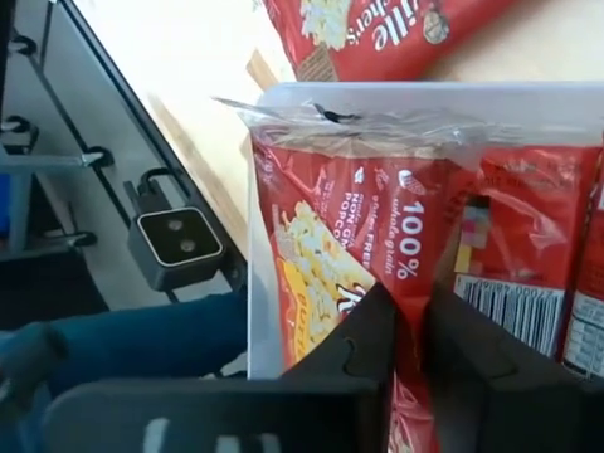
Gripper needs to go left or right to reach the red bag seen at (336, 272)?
left
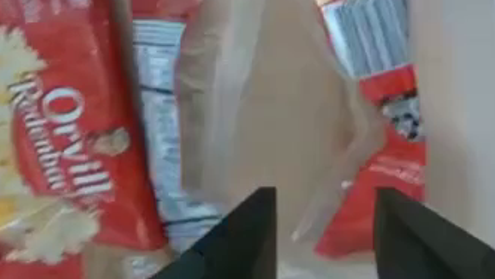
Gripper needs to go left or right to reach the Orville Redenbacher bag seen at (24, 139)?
left
